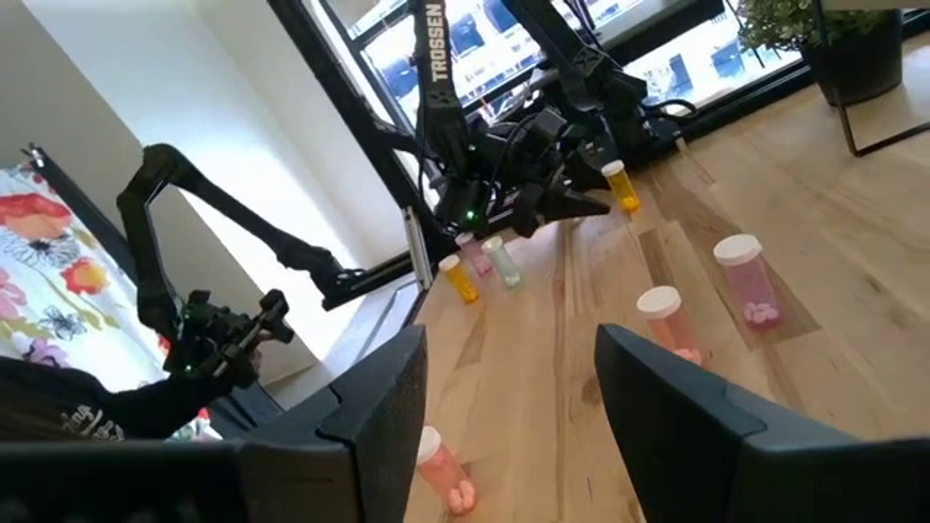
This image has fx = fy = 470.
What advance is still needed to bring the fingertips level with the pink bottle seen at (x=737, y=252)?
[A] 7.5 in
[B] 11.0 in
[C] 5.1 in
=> [A] 7.5 in
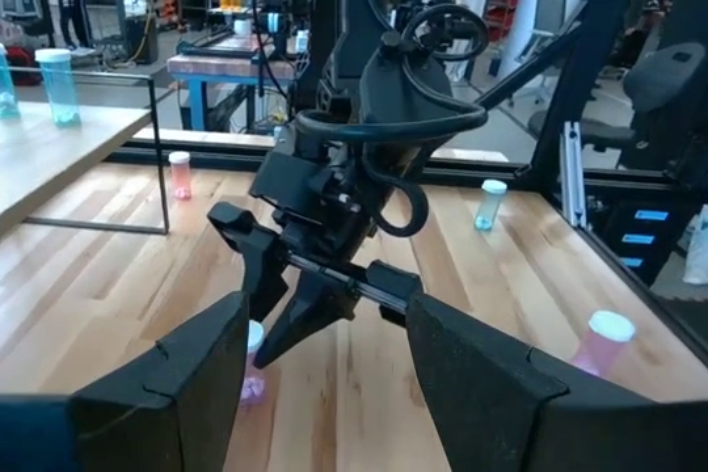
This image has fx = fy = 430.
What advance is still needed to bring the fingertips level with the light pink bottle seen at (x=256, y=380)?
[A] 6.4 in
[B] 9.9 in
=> [A] 6.4 in
